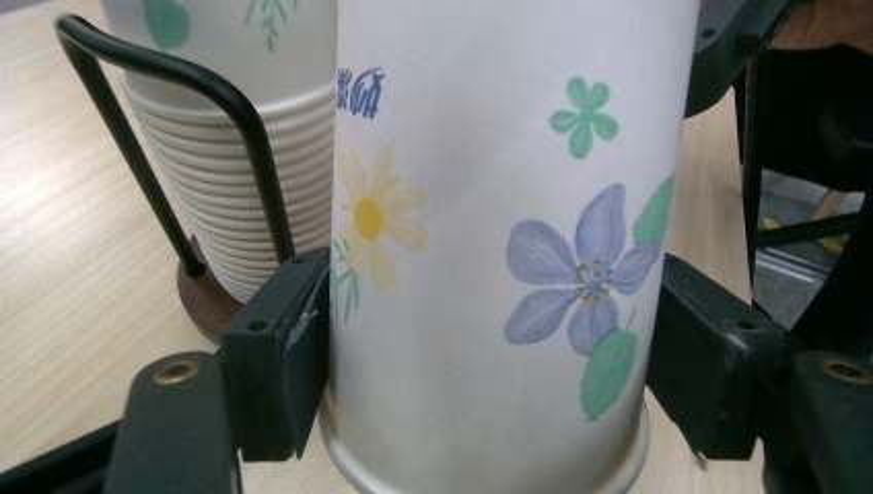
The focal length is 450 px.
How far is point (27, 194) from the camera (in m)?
0.243
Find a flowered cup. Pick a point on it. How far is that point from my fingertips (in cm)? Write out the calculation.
Where the fingertips would meet: at (475, 276), depth ≈ 11.4 cm
Flowered cup: at (511, 99), depth ≈ 4.7 cm
Forward = object depth - fingertip depth = 4.7 - 11.4 = -6.7 cm
Right of the fingertips ≈ -0.2 cm
Down from the fingertips ≈ -2.3 cm
Distance = √(forward² + right² + down²) = √((-6.7)² + (-0.2)² + (-2.3)²) = 7.1 cm
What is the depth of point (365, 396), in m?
0.064
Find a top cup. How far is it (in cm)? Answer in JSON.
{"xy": [258, 40], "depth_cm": 11.7}
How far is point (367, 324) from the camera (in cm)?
6.1
